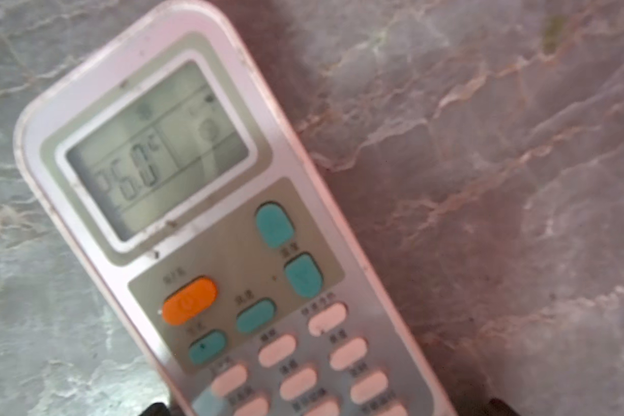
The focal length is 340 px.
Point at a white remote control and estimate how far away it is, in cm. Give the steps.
Position in the image: (229, 260)
Edge pixels: (154, 364), (359, 244)
Size in the image = sqrt((359 - 154)^2 + (364 - 244)^2) = 238 px
True size ≈ 5.6 cm
Distance from the camera = focal length * true size / size in the image = 340 * 5.6 / 238 = 8.0 cm
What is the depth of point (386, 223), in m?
0.089
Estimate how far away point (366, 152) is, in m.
0.087
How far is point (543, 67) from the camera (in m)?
0.083
